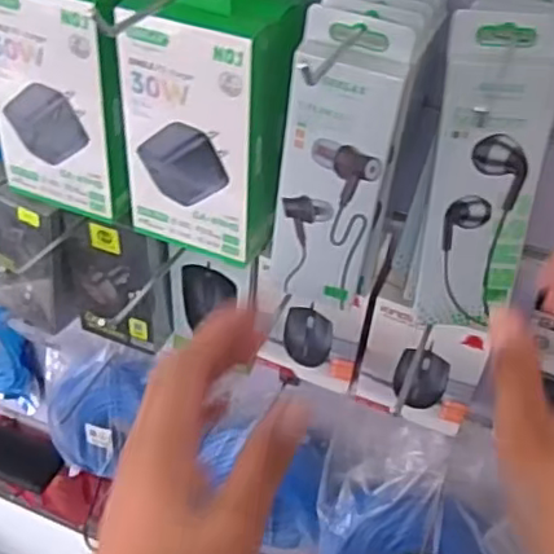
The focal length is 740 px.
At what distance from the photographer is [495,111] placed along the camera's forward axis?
1.333 ft

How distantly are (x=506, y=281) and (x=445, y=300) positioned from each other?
0.041 meters

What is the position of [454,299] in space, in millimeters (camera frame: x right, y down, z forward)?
(116, 15, 478)

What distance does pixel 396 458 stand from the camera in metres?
0.715

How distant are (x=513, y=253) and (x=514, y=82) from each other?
110 millimetres

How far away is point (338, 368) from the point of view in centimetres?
65.3

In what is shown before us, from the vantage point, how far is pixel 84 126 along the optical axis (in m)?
0.493

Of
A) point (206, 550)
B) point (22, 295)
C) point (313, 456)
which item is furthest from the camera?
point (313, 456)

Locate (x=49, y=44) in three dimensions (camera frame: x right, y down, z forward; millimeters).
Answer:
(-142, -146, 462)

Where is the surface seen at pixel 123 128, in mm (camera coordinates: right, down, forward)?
(-101, -98, 486)

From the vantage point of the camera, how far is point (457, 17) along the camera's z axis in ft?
1.308

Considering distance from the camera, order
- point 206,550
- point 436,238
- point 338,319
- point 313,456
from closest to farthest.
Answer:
point 206,550 → point 436,238 → point 338,319 → point 313,456

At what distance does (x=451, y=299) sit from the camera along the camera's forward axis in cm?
47.9

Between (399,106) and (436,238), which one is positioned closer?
(399,106)

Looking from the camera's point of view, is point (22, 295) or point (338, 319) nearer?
point (338, 319)

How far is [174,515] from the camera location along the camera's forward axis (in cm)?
31.9

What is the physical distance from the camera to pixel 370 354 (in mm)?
633

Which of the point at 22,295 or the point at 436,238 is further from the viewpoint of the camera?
the point at 22,295

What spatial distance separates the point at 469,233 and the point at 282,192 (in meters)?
0.118

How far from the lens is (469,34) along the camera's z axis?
1.308 ft

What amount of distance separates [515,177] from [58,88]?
11.56 inches

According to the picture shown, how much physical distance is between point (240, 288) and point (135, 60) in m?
0.234

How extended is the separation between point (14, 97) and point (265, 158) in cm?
19.0
